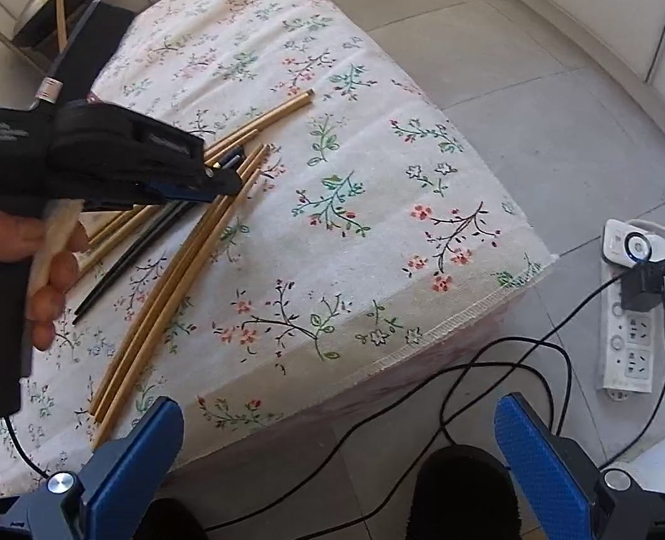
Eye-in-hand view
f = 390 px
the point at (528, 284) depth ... 194 mm
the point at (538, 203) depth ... 472 mm
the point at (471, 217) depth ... 210 mm
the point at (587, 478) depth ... 63 mm
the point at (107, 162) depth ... 150 mm
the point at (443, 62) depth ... 615 mm
